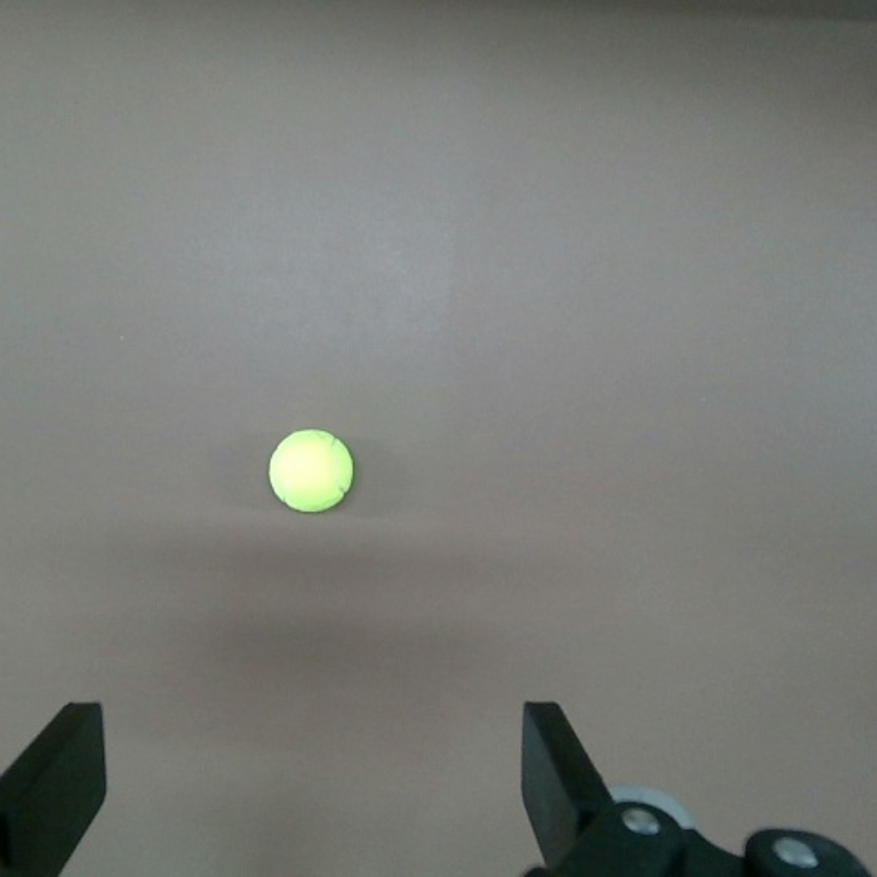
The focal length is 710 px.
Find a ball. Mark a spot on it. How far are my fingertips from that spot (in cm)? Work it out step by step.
Where the fingertips would meet: at (315, 714), depth ≈ 16.4 cm
Ball: at (313, 472), depth ≈ 55.0 cm
Ahead = object depth - fingertip depth = 55.0 - 16.4 = 38.6 cm
Right of the fingertips ≈ -2.6 cm
Down from the fingertips ≈ -4.2 cm
Distance = √(ahead² + right² + down²) = √(38.6² + (-2.6)² + (-4.2)²) = 38.9 cm
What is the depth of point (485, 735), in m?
0.62
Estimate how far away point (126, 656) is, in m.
0.61
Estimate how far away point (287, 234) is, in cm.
58.1
